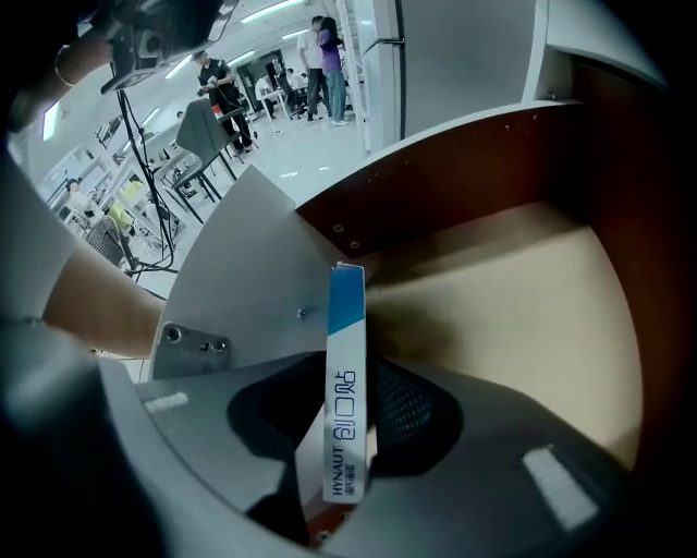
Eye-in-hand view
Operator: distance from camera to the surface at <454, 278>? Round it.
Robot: 5in
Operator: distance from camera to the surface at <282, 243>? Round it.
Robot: 5in
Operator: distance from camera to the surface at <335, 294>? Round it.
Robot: 4in
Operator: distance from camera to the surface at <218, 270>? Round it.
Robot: 3in
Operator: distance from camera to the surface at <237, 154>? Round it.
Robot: 78in
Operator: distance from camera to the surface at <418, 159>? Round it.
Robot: 4in
